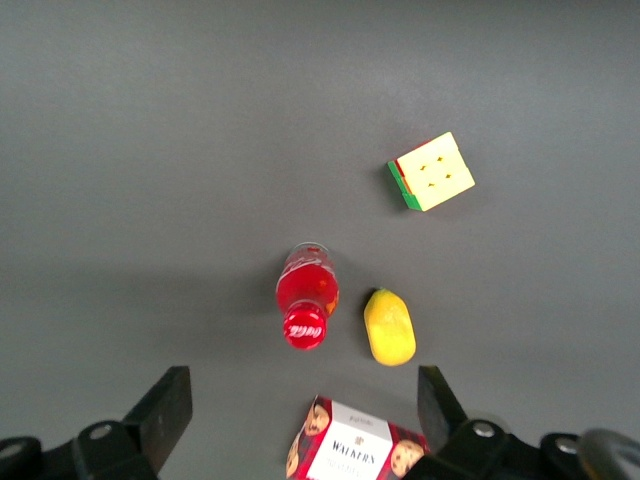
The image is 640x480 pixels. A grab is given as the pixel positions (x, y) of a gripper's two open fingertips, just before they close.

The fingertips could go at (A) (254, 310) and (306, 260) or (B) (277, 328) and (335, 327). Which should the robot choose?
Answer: B

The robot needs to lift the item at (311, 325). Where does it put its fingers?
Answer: [[271, 313], [340, 314]]

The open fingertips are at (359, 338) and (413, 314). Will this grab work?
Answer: Yes

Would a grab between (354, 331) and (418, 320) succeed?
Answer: Yes

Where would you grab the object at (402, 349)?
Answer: [[356, 331], [415, 317]]

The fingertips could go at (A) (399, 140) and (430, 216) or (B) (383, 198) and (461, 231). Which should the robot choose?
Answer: A

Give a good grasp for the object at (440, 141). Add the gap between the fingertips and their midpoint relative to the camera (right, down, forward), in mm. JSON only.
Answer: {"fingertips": [[400, 140], [451, 204]], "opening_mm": 85, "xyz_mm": [104, -69, 393]}

